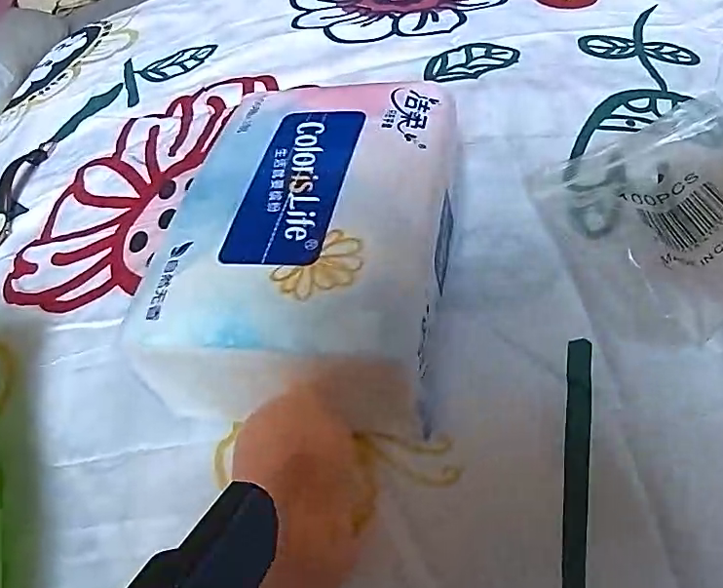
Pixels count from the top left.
Input: Which one is closer up, the surface at 269,393 or the surface at 608,108? Return JSON.
Output: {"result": "surface at 269,393"}
Input: Of the surface at 367,299 and the surface at 443,291, which sits deeper in the scene? Return JSON.
Output: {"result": "surface at 443,291"}
Input: Which is nearer to the camera, would you say: the surface at 618,544 or the surface at 538,325? Return JSON.
Output: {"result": "surface at 618,544"}
